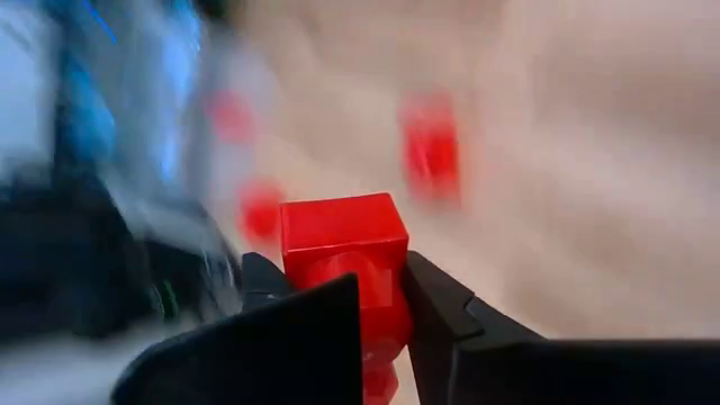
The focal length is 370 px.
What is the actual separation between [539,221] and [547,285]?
0.042m

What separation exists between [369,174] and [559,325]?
201mm

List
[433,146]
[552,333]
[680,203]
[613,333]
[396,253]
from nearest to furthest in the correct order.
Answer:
[396,253], [680,203], [613,333], [552,333], [433,146]

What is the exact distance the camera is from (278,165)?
1.542 ft

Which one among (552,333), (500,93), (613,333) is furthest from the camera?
(500,93)

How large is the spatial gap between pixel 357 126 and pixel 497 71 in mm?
148

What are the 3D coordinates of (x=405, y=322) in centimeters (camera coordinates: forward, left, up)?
(9.0, -0.9, -3.0)

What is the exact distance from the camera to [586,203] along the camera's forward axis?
222mm

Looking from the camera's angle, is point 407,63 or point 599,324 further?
point 407,63

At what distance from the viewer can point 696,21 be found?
0.610 ft

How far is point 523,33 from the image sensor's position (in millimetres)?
248

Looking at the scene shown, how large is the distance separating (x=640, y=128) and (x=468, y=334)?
20.5cm

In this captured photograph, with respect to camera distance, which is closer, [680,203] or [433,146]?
[680,203]

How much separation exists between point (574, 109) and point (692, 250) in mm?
100

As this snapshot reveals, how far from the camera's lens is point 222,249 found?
0.598 m

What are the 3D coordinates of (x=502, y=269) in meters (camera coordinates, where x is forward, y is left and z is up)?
(0.259, -0.096, -0.048)

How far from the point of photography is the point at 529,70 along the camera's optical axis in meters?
0.245

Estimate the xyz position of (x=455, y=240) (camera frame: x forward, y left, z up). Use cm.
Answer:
(28.7, -6.9, -3.0)

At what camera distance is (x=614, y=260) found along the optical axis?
0.693ft

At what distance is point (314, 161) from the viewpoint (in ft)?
1.362

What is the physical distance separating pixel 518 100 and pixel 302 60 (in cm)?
27.4

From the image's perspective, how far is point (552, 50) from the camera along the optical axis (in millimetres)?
235

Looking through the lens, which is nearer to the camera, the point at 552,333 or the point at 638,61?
the point at 638,61
